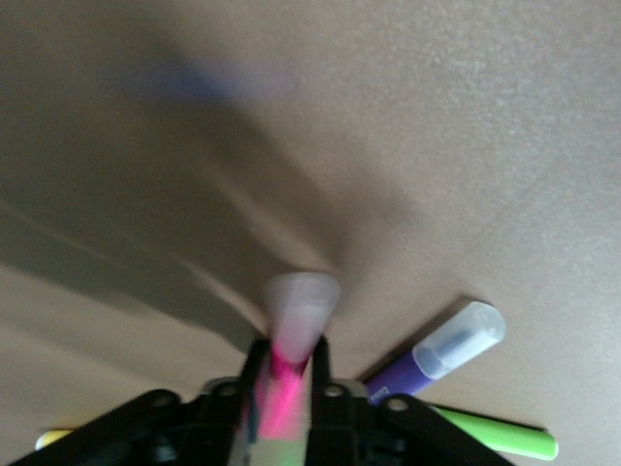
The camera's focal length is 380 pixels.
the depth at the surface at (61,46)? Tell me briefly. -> Its depth is about 2.8 inches.
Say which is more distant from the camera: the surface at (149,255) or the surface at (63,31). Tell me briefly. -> Looks like the surface at (149,255).
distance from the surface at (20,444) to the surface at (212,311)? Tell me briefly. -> Best guess: 8.5 inches.
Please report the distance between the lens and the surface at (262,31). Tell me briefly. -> It's about 2.7 inches away.
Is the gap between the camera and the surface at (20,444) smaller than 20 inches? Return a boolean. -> true
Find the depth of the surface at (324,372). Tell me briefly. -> It's 5.3 inches away.
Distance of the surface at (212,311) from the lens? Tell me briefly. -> It's roughly 5.3 inches from the lens.
